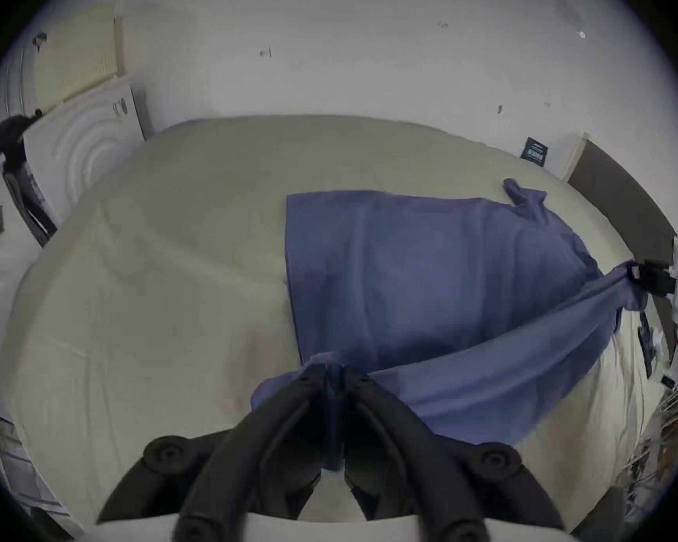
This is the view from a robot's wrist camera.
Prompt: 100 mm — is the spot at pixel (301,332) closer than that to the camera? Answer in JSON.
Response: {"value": false}

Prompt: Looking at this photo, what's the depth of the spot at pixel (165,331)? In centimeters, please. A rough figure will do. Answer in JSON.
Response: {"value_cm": 16}

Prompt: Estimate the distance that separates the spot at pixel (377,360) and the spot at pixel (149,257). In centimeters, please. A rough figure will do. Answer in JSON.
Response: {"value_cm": 28}

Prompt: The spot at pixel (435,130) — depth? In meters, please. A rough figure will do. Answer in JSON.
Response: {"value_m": 0.72}

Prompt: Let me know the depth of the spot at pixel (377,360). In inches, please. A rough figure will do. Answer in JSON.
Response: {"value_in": 6}

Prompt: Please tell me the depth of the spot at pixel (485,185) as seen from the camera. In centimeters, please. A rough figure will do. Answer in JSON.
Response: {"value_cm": 40}

